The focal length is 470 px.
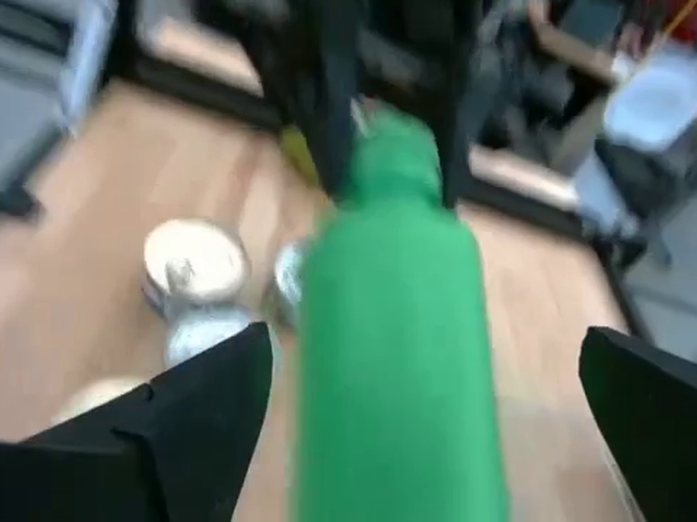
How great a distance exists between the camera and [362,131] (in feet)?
0.61

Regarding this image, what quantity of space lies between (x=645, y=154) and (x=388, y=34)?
2.24 metres

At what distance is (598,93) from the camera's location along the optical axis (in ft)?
6.71

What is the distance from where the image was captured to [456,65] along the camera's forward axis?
0.706ft

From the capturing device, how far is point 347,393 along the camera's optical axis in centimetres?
13.4

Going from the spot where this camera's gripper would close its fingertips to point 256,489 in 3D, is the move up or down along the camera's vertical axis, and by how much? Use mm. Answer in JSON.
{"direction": "down", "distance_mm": 142}

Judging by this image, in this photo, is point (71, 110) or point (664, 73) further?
point (664, 73)

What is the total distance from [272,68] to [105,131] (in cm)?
37.5

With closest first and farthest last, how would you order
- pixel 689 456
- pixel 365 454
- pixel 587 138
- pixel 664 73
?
1. pixel 689 456
2. pixel 365 454
3. pixel 664 73
4. pixel 587 138

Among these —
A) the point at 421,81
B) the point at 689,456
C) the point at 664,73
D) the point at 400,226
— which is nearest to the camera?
the point at 689,456

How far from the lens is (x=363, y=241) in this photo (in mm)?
150

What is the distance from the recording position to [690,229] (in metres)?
2.94

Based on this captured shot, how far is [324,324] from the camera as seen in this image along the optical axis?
0.15 meters

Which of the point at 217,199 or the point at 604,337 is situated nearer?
the point at 604,337

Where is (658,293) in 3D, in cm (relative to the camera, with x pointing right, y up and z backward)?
(161.2, -16.9, -233.3)

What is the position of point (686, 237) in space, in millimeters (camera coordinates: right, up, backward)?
(2154, 154, -2852)

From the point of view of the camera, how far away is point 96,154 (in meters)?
0.48

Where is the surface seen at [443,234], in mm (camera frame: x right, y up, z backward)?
(31, 9, -151)

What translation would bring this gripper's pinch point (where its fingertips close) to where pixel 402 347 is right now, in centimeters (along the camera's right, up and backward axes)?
(-0.2, -0.5, -2.5)

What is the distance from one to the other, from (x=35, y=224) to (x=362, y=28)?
348mm

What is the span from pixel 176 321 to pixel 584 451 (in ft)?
1.34

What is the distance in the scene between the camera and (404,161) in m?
0.17

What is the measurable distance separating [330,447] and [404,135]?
0.11 m

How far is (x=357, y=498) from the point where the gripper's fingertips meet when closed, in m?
0.05

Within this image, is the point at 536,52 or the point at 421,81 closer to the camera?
the point at 421,81

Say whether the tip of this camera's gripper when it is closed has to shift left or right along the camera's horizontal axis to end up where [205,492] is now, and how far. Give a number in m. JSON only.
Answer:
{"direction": "left", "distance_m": 0.040}

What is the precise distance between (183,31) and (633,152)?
1.97 m
